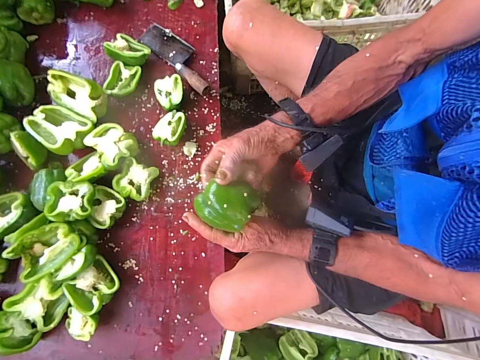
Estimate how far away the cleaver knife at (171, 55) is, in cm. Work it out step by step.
Edges: (145, 31), (209, 87)
Physical size parallel to the image plane ≈ 19.0 cm
Size in the image = √((209 − 145)² + (87 − 31)²) = 85 px
Focal length ≈ 260 px
Depth = focal length × physical size ÷ size in the image = 260 × 19.0 ÷ 85 = 58.1 cm
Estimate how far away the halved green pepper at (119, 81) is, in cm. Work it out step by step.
Edges: (120, 61), (111, 95)
Physical size parallel to the image plane ≈ 7.7 cm
Size in the image = √((120 − 111)² + (95 − 61)²) = 35 px
Depth = focal length × physical size ÷ size in the image = 260 × 7.7 ÷ 35 = 57.2 cm
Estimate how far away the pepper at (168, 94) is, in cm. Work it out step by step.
Edges: (168, 75), (168, 111)
Physical size parallel to the image plane ≈ 7.9 cm
Size in the image = 111 − 75 = 36 px
Depth = focal length × physical size ÷ size in the image = 260 × 7.9 ÷ 36 = 57.1 cm
